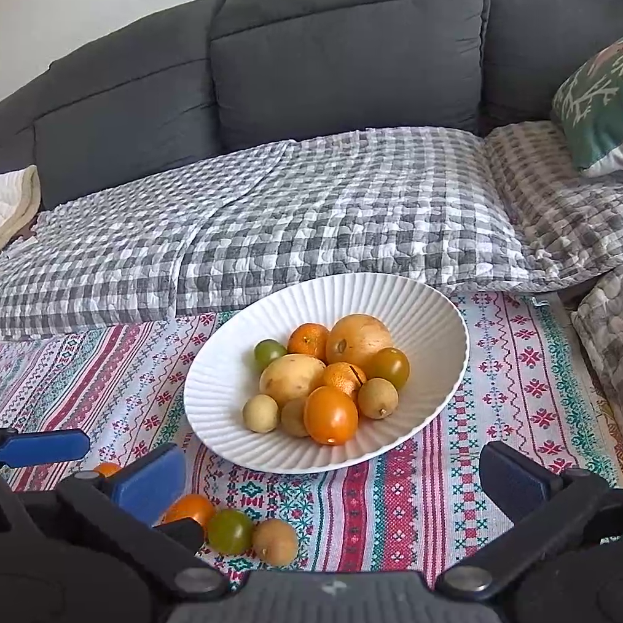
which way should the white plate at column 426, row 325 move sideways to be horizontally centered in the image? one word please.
Left.

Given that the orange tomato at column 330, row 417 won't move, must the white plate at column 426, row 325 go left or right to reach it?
Left.

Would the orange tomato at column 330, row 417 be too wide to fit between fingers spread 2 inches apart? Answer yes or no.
No.

